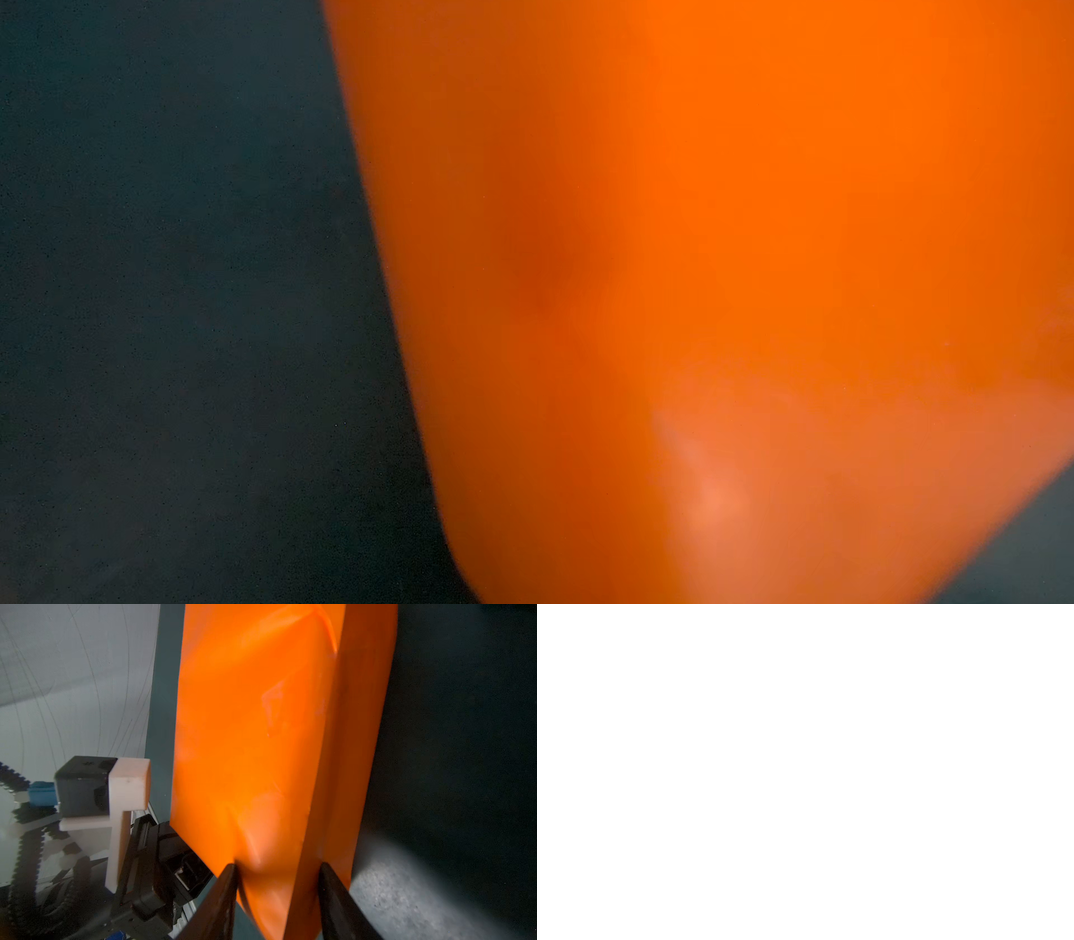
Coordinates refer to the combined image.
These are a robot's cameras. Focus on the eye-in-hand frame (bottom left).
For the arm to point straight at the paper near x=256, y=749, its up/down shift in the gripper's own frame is 2.3 inches up.
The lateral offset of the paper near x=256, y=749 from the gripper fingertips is 0.3 inches left.
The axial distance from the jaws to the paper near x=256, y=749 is 0.5 inches.
